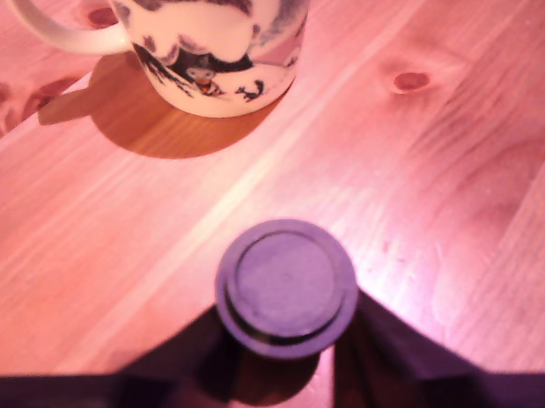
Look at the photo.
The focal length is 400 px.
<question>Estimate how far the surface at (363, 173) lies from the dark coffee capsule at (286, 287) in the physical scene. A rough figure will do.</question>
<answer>8 cm.</answer>
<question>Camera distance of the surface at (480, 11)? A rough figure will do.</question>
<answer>20 cm.</answer>
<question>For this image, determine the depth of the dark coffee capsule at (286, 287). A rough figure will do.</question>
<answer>10 cm.</answer>
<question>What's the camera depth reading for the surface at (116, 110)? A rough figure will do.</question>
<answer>18 cm.</answer>
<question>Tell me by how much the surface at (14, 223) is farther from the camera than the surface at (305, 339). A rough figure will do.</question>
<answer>6 cm.</answer>
